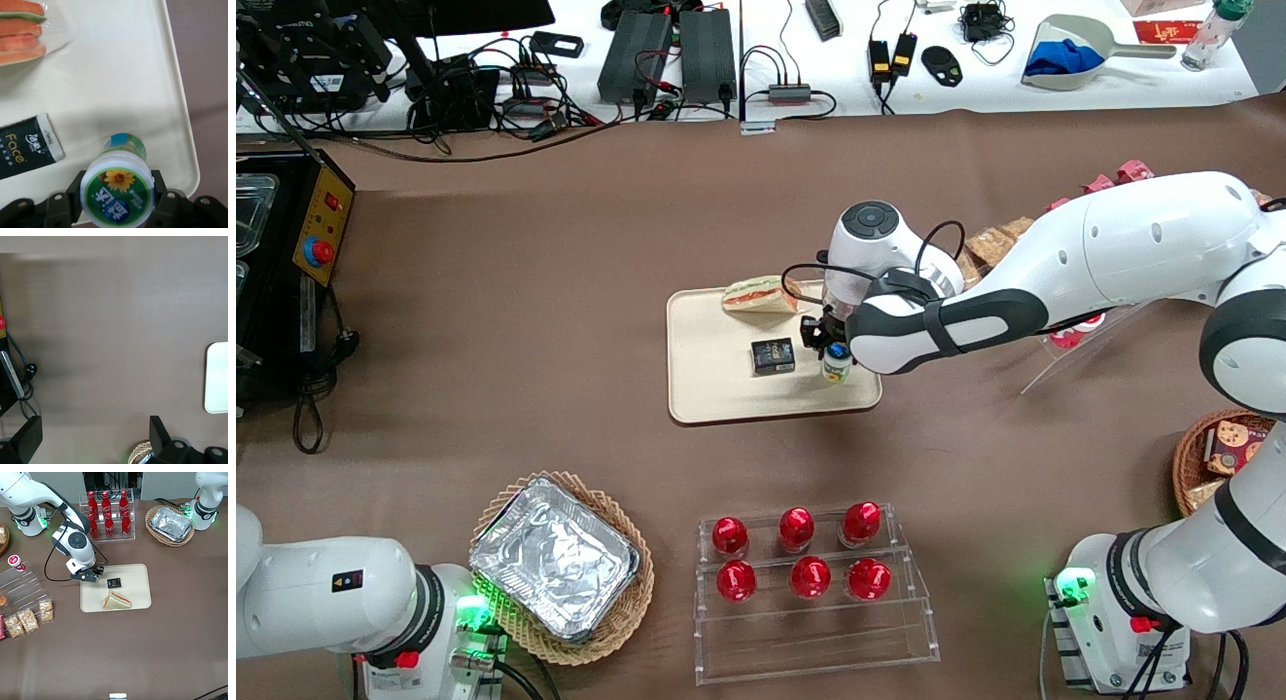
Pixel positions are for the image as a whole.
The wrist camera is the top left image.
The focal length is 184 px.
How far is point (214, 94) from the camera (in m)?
0.205
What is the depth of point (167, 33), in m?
0.190
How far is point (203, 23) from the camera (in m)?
0.191
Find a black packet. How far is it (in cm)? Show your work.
Position in the image: (18, 147)
Endpoints: (12, 124), (28, 171)
Span in the image = √((28 - 12)² + (171 - 124)²) = 50 px
Physical span ≈ 5.3 cm
Distance from the camera = focal length × physical span / span in the image = 184 × 5.3 / 50 = 19.5 cm
